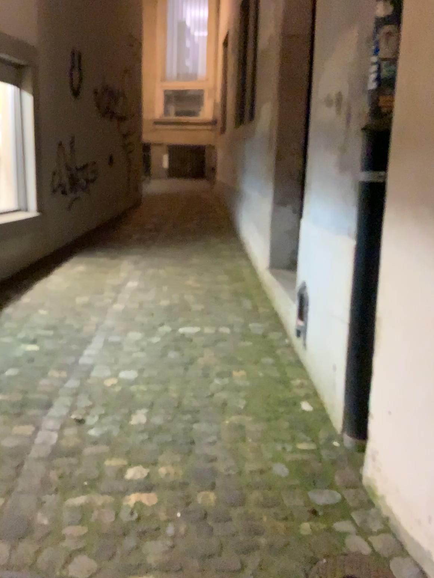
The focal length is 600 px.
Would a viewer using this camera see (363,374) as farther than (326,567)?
Yes

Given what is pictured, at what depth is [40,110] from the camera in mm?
4698

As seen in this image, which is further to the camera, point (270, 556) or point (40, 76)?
point (40, 76)

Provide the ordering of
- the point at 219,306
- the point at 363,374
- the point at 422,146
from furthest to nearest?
the point at 219,306 > the point at 363,374 > the point at 422,146

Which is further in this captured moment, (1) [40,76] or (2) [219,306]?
(1) [40,76]

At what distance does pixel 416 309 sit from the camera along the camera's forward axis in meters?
1.80

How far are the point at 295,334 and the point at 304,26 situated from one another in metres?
2.04

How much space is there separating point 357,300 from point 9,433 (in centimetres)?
149

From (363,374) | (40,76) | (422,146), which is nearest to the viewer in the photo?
(422,146)

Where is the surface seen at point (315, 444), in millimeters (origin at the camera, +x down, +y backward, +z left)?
(613, -2418, -388)

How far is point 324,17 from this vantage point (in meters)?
2.70

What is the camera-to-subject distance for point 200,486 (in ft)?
7.05

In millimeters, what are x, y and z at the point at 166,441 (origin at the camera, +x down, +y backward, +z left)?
(607, -2419, 201)

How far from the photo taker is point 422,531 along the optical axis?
1775 millimetres

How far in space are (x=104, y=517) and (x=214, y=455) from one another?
514 mm

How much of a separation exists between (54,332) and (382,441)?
208cm

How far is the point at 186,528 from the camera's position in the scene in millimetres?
1938

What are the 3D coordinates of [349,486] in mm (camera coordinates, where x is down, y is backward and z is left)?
(696, -2171, -466)

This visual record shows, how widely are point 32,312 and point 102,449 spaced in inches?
65.3

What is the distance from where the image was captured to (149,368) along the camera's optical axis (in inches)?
121

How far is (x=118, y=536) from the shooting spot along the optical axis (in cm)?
189

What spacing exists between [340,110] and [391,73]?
0.53 metres

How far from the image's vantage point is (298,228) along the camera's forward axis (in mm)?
4168
